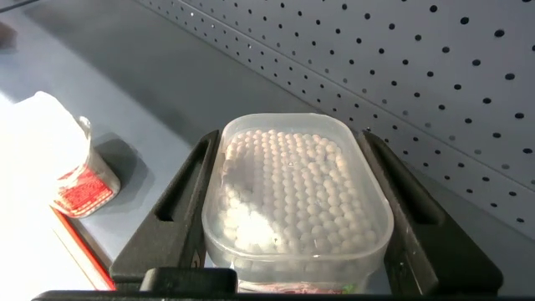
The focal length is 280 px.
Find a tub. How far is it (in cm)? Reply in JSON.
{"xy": [292, 201], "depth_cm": 10.6}
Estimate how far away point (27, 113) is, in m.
0.254
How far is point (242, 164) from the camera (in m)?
0.122
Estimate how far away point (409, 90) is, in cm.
28.5
